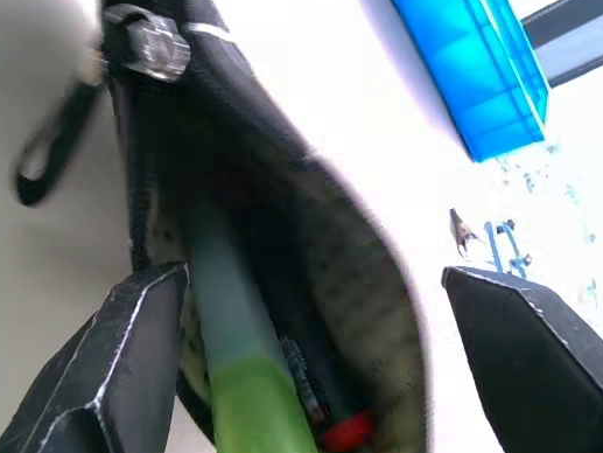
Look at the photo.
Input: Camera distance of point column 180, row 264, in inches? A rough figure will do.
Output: 4 in
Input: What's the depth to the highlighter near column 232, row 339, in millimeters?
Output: 116 mm
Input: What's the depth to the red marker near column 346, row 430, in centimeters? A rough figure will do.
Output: 12 cm
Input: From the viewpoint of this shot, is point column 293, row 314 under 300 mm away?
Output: Yes
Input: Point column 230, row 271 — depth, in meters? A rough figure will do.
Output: 0.13 m
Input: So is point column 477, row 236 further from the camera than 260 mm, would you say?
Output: Yes
